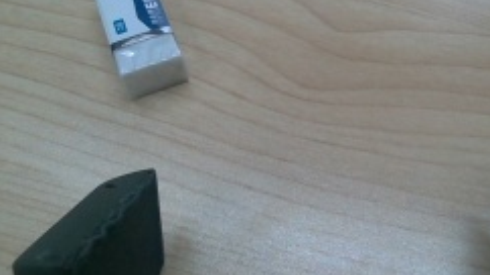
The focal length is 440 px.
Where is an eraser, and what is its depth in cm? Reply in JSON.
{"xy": [138, 33], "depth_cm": 12.1}
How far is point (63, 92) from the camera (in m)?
0.13
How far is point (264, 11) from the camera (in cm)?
14.1
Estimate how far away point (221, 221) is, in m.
0.11
